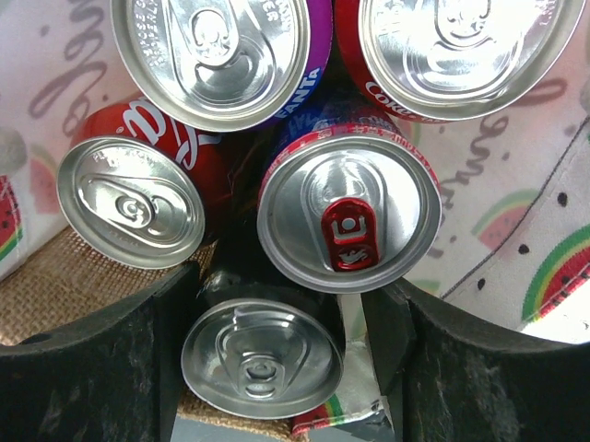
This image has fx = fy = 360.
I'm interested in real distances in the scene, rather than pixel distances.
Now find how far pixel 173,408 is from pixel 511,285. Pixel 511,285 and pixel 173,408 are 11 centimetres apart.
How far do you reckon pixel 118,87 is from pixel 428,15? Between pixel 118,87 and pixel 428,15, the distance is 13 centimetres.
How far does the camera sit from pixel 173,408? Pixel 173,408 lies at roughly 11 centimetres from the camera.
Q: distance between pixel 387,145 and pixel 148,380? Between pixel 387,145 and pixel 148,380, the distance is 9 centimetres.
